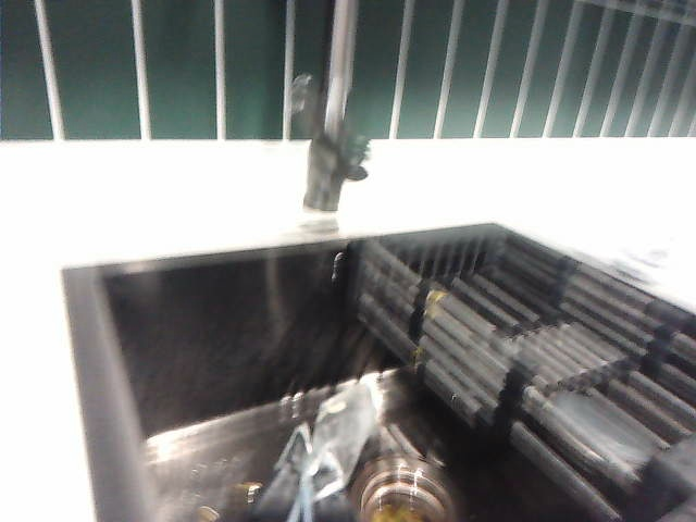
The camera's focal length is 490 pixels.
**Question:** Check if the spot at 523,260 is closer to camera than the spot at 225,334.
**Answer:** No.

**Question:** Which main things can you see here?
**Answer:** Sink, faucet, dark slatted rack, drain, tiled wall

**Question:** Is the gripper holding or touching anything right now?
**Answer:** No gripper is clearly visible holding anything

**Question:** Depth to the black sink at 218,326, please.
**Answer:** 18.6 in, roughly.

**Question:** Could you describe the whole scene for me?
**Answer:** A dark sink is set into a bright white countertop, with a faucet behind it and green tiles with pale lines on the wall. A dark slatted rack or basket sits at the right side of the sink, and something pale and shiny lies near the round metal drain. The picture is blurry and the counter is overexposed.

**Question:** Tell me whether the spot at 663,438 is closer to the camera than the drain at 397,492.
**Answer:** Yes.

